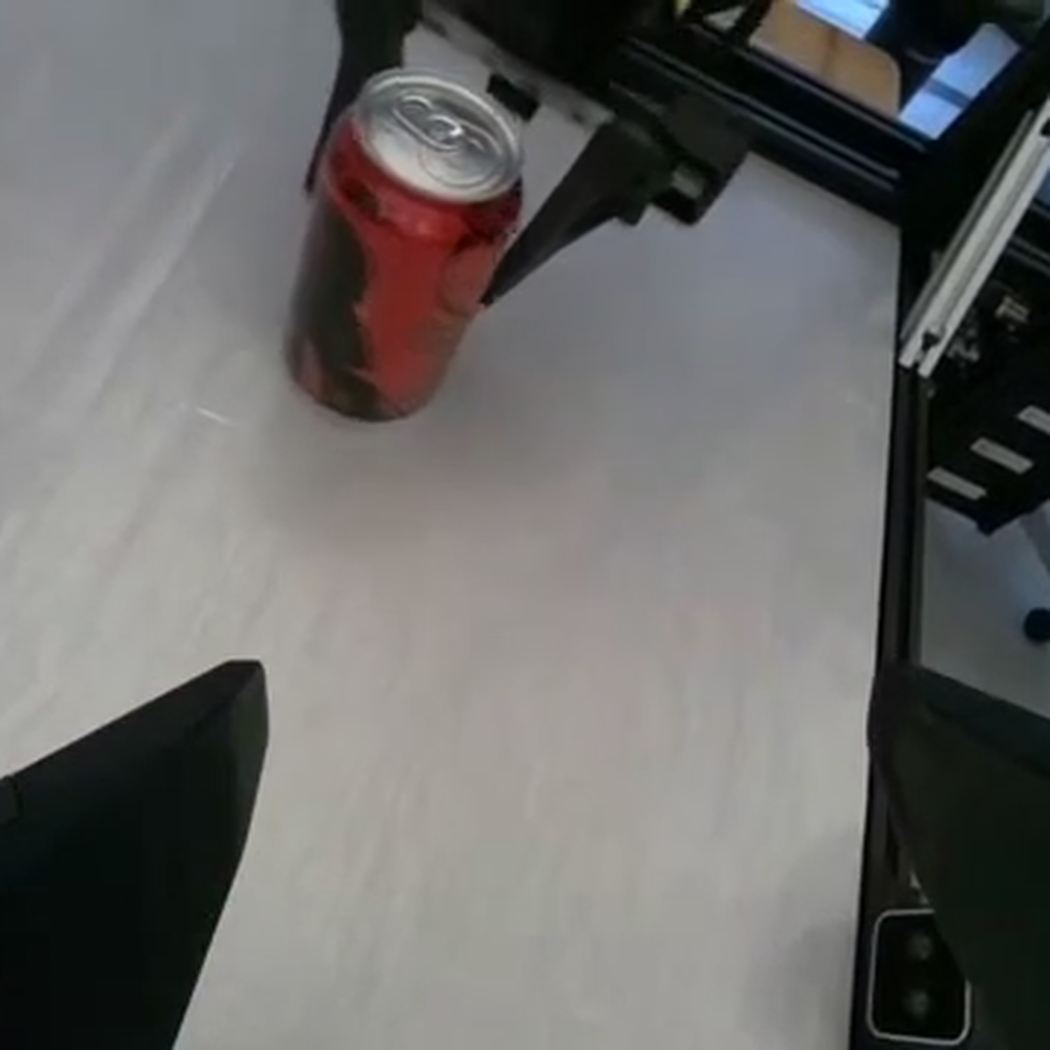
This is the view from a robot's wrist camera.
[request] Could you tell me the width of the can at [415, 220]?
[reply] About 6.2 centimeters.
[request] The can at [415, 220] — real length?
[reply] About 12.5 centimeters.
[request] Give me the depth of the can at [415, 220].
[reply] About 29.5 centimeters.
